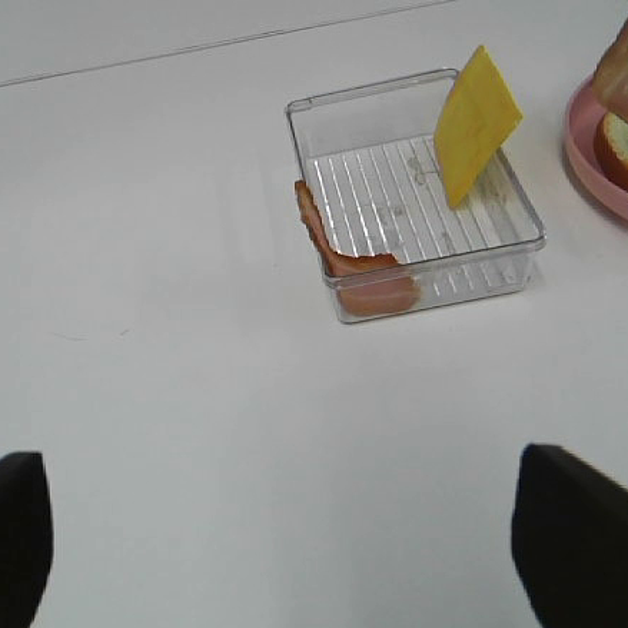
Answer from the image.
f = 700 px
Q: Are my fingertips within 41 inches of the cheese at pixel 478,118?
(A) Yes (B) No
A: A
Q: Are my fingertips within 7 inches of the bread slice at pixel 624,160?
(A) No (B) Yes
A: A
